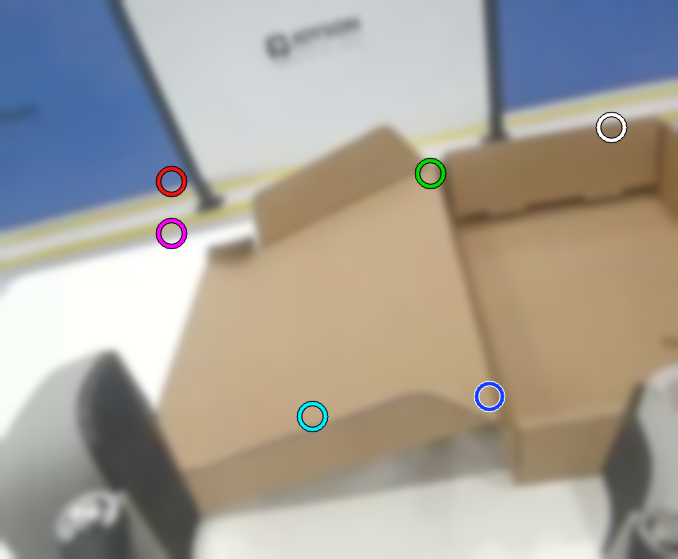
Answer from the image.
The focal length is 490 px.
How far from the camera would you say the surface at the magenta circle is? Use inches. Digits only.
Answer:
100.7
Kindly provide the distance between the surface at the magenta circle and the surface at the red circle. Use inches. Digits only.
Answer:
12.0
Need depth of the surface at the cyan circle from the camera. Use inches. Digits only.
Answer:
12.6
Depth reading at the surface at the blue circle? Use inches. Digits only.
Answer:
10.4
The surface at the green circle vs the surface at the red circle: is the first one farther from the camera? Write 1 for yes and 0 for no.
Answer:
0
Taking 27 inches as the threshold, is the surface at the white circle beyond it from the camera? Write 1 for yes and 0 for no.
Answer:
0
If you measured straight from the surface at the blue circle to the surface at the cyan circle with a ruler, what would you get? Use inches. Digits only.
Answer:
4.7
